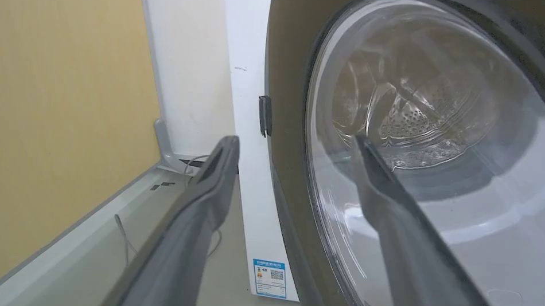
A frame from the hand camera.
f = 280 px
Prompt: What's the range from the camera to the spot at <94, 284>?
A. 110.3 cm
B. 76.8 cm
Response: B

Prompt: Estimate the distance between the camera and the spot at <105, 253>.
A. 86.3 cm
B. 168.7 cm
C. 329.5 cm
Response: A

Prompt: depth from camera for the spot at <123, 8>
A. 179.2 cm
B. 751.4 cm
C. 87.5 cm
D. 367.0 cm
Response: C

Prompt: Tell me how far into the scene the spot at <160, 36> sits, measured from the camera.
A. 100.1 cm
B. 172.7 cm
Response: A

Prompt: Are the camera and the spot at <124, 246> more than 200 cm apart?
A. No
B. Yes
Response: A

